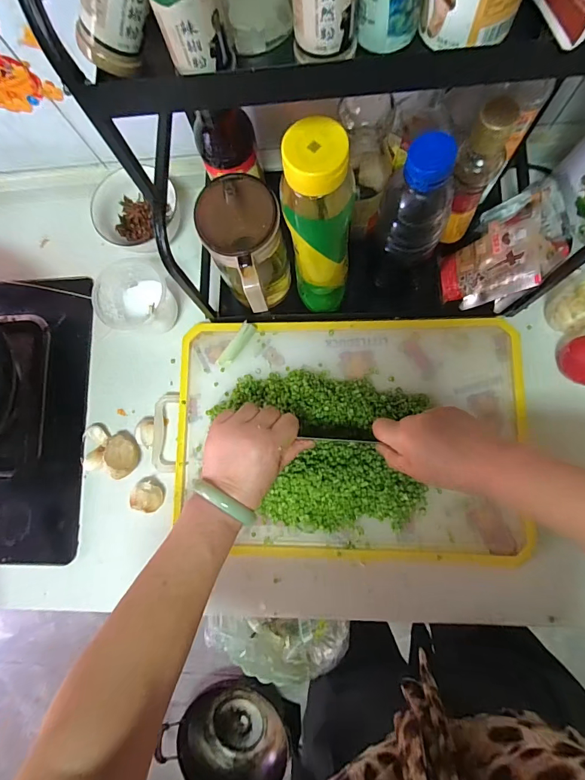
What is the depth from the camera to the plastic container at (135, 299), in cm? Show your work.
Opposite edges: (91, 301), (178, 301)
Actual size across the line of sight ~ 11.2 cm
Size in the image = 178 - 91 = 87 px
Focal length ~ 390 px
Distance from the camera = focal length * actual size / size in the image = 390 * 11.2 / 87 = 50.2 cm
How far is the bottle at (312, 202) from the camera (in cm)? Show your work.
Opposite edges: (317, 116), (317, 312)
Actual size across the line of sight ~ 20.8 cm
Size in the image = 312 - 116 = 196 px
Distance from the camera = focal length * actual size / size in the image = 390 * 20.8 / 196 = 41.4 cm
